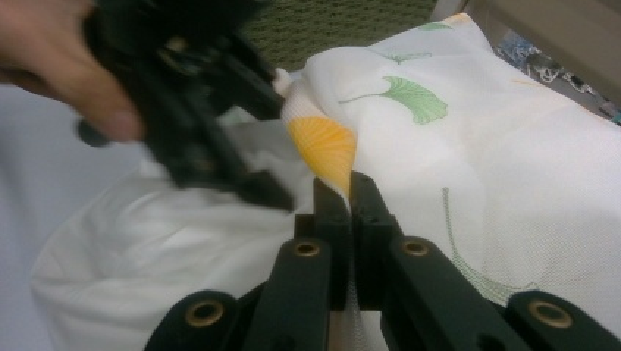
**Question:** Is the spot at 59,84 farther from the camera than the spot at 567,13?
**Answer:** No.

**Question:** i need the depth for the spot at 322,21
Roughly is fine.
**Answer:** 357 millimeters.

**Question:** The spot at 398,294 is how far from the spot at 88,27? Roughly is fine.
**Answer:** 177 millimeters.

**Question:** Depth order question: does the spot at 398,294 come after the spot at 593,85 going away from the camera?
**Answer:** No.

**Question:** How far from the camera would you say the spot at 88,27 is? Roughly is fine.
**Answer:** 150 millimeters.

